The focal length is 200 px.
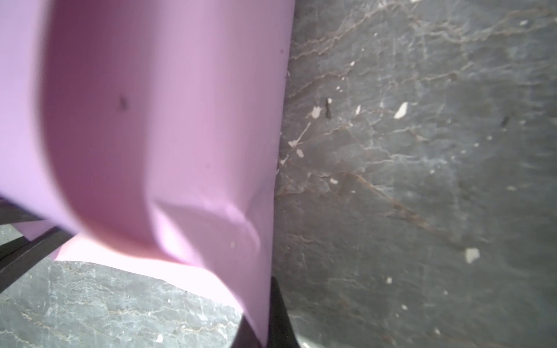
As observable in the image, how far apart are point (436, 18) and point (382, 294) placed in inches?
4.51

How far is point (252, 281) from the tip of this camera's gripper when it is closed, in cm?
0.9

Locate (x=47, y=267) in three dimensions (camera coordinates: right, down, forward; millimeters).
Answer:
(-198, 78, 174)

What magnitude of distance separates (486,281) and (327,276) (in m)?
0.061

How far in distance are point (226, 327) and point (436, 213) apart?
0.404ft

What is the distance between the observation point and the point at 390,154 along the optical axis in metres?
0.088

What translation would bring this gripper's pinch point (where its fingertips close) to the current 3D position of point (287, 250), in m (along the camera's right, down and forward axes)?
(0.011, -0.012, 0.009)

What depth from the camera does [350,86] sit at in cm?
9.2

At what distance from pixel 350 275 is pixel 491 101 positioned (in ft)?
0.292

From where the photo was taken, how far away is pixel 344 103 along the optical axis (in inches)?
3.68

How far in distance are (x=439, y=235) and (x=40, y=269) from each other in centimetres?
30.2

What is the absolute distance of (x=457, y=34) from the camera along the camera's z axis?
80mm

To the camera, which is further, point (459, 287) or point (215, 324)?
point (215, 324)

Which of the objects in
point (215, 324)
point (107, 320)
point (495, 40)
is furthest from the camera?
point (107, 320)

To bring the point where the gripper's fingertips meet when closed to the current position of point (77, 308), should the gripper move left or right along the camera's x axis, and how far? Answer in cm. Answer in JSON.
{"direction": "left", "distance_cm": 15.7}

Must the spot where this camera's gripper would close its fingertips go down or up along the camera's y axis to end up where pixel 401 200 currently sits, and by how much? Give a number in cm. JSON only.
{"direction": "up", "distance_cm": 4.0}

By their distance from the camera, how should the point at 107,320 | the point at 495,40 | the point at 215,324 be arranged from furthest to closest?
the point at 107,320
the point at 215,324
the point at 495,40

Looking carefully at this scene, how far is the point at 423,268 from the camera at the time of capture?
3.32 inches

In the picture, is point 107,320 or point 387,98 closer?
point 387,98

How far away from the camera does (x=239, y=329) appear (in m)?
0.063

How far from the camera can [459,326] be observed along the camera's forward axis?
8.1cm

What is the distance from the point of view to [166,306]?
0.427 feet

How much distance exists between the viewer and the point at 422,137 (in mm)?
84

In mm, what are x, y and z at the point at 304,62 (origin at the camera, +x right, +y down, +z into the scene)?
(19, -53, 99)

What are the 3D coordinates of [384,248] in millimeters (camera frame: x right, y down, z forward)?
(54, 32, 89)

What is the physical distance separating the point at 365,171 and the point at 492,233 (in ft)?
0.168

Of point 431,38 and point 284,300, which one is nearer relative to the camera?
point 431,38
